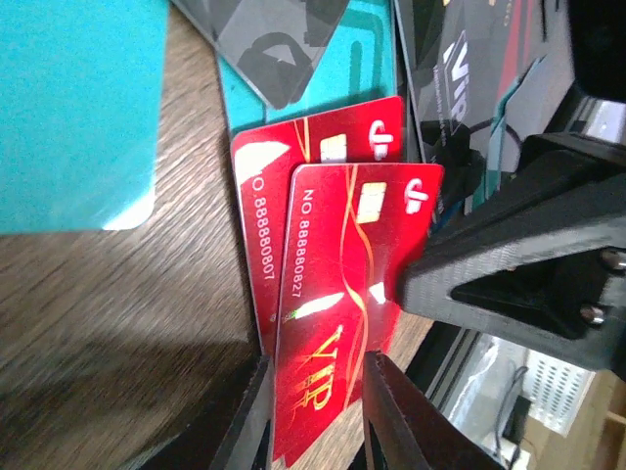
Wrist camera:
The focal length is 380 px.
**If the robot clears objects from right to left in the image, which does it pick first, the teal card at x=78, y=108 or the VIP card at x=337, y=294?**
the VIP card

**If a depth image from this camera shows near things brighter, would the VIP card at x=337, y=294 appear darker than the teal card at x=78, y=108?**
yes

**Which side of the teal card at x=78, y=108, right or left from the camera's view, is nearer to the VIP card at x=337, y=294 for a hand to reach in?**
right

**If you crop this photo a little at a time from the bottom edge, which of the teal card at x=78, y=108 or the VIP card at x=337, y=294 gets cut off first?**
the VIP card

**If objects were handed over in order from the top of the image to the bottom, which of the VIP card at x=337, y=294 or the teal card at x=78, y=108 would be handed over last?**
the VIP card

